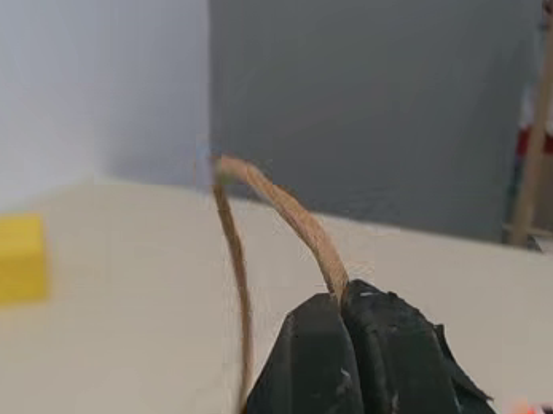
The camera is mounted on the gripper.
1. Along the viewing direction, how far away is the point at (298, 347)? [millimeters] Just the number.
73
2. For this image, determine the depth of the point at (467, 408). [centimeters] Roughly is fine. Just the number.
7
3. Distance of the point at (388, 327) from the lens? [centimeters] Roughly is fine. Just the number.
8
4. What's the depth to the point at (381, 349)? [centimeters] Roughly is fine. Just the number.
7
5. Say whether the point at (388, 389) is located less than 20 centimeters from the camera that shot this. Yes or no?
yes
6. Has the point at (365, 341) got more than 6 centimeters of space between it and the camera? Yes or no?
yes
